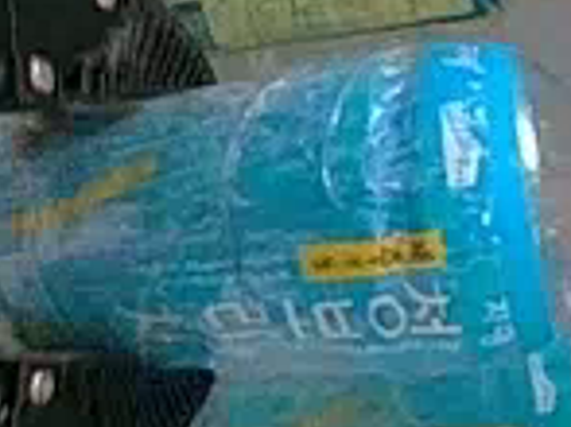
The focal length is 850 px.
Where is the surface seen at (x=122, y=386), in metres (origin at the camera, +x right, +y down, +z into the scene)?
(-0.027, 0.030, 0.156)

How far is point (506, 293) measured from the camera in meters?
0.13

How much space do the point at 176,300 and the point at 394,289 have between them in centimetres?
3.8

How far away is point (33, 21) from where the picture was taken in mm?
147

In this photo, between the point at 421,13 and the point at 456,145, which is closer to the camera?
the point at 456,145

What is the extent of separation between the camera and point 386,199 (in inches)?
5.07

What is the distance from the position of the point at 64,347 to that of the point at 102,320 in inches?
0.59

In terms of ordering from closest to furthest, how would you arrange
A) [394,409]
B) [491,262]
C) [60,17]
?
[491,262]
[60,17]
[394,409]

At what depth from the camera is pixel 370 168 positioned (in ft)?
0.43

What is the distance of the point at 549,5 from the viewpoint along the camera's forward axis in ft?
1.48

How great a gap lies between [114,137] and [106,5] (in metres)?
0.02

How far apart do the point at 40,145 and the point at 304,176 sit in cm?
5.5

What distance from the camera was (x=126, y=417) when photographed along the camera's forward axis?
158mm

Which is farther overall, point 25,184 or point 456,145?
point 25,184

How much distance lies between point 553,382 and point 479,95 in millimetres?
126

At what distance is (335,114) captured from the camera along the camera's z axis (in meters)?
0.14

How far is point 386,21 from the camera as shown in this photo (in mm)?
300

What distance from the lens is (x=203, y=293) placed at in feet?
0.47

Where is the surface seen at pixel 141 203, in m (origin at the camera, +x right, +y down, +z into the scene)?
(-0.023, -0.002, 0.150)

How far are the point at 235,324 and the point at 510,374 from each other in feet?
0.36

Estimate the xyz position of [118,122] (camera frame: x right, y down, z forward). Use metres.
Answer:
(-0.028, -0.016, 0.161)

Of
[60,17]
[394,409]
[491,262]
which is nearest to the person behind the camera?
[491,262]
